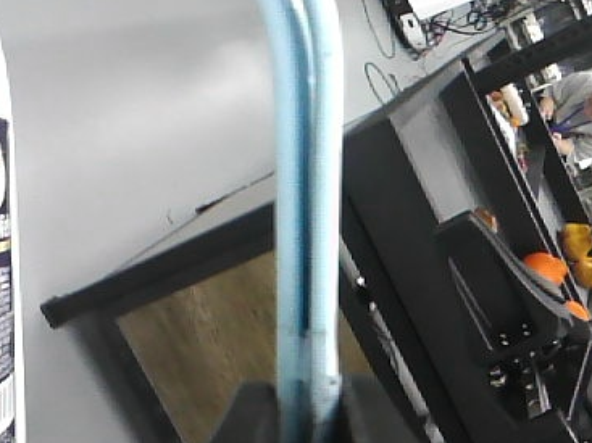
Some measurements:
Looking through the camera, the spot at (299,99) is about 0.11 m away.
Of the spot at (515,305) and the spot at (207,12), the more distant from the viewpoint is the spot at (207,12).
The camera is separated from the spot at (207,324) by 1.32 m.
Between the spot at (207,12) and the spot at (515,305), the distance is 2.21 m.
